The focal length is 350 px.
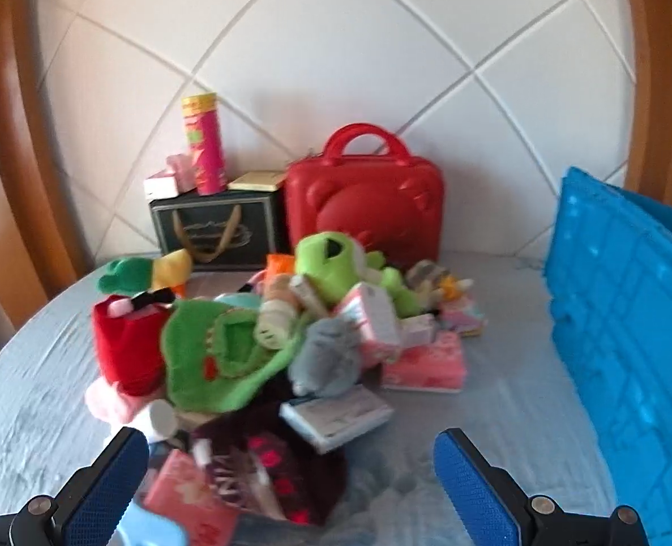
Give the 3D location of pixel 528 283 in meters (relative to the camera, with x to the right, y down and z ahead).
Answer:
(0.441, 0.008, 0.712)

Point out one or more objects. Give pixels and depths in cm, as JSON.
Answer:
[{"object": "green cloth bib", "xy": [225, 354], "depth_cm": 40.0}, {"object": "blue-grey bedsheet", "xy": [15, 428], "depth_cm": 34.6}, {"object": "white box", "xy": [335, 414], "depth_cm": 35.2}, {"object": "grey plush", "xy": [328, 358], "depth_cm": 36.4}, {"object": "green frog plush", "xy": [332, 261], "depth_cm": 46.0}, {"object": "pink tube", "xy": [205, 143], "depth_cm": 60.3}]

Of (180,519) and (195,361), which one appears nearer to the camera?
(180,519)

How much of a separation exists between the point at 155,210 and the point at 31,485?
0.578 m

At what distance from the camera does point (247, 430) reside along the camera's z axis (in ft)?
1.057

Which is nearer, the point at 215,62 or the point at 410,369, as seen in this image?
the point at 410,369

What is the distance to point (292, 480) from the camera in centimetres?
25.8

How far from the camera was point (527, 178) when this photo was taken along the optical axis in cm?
72.3

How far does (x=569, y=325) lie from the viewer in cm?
44.7

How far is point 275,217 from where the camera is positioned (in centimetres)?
67.6

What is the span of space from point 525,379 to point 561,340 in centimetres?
10.3

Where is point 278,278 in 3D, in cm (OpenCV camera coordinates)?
(-7.7, 0.7, 47.0)

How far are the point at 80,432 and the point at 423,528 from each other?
482 mm

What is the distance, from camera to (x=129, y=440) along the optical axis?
0.081 metres

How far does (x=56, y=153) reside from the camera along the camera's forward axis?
695 millimetres

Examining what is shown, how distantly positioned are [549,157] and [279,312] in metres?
0.725

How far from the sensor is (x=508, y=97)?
2.080 ft
